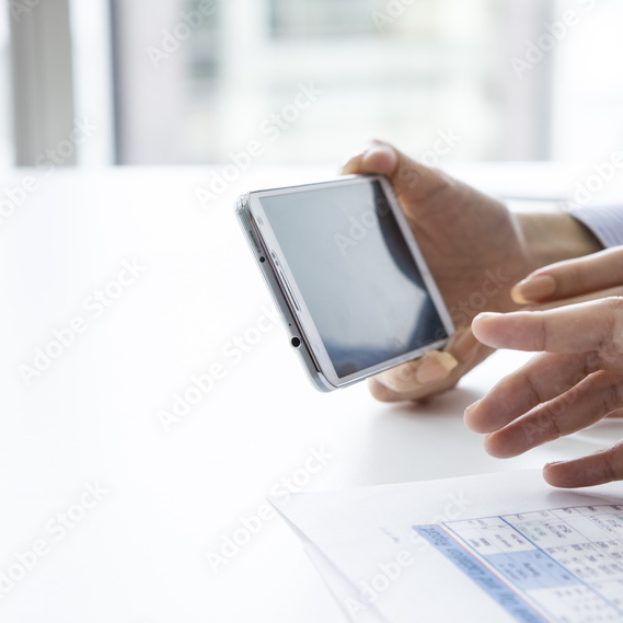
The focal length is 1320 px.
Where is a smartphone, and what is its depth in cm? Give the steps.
Pixel: (346, 276)
Edges: (285, 188), (403, 361)
Apparent size = √((403 − 285)² + (361 − 188)²) = 209 px
Physical size ≈ 9.5 cm
Distance from the camera = focal length × physical size / apparent size = 1320 × 9.5 / 209 = 60.0 cm
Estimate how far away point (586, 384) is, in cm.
54.6
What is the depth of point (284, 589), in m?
0.443
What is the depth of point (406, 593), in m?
0.422
